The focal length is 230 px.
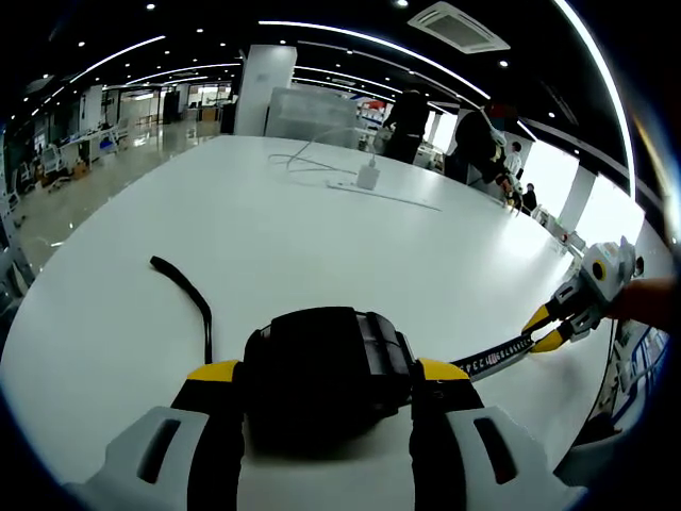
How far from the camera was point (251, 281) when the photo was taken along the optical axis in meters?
0.210

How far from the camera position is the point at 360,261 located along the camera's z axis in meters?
0.276

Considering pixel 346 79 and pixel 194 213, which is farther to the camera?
pixel 346 79

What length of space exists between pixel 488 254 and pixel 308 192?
1.317ft

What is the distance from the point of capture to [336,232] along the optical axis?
31.9 centimetres

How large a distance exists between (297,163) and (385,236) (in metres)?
0.380

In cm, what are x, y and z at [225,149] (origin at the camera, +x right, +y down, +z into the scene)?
(-36.1, -35.2, 61.1)

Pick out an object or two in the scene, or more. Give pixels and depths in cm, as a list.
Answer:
- case [325,367]: 7.0 cm

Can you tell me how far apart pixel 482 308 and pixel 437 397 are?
246mm

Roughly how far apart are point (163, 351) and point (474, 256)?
0.479m

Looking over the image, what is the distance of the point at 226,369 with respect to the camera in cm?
8.5

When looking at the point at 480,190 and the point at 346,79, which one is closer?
the point at 480,190

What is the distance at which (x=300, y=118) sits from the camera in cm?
94.3

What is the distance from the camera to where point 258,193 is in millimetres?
373

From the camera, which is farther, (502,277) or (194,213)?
(502,277)

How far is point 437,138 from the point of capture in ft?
16.813

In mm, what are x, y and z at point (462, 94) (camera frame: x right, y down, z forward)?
(3256, -4181, 3934)

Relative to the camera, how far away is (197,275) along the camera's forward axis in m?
0.197
